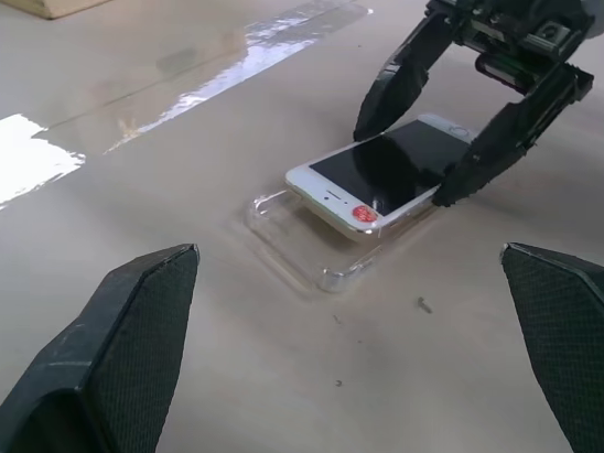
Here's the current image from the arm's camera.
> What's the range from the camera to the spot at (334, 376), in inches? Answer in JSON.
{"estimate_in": 6}
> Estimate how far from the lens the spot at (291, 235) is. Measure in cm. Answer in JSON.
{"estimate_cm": 20}
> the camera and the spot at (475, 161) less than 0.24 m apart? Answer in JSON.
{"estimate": true}
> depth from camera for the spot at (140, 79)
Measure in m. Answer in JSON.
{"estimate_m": 0.28}
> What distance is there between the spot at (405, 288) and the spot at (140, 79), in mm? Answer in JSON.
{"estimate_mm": 215}
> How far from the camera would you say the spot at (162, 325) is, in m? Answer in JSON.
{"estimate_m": 0.08}
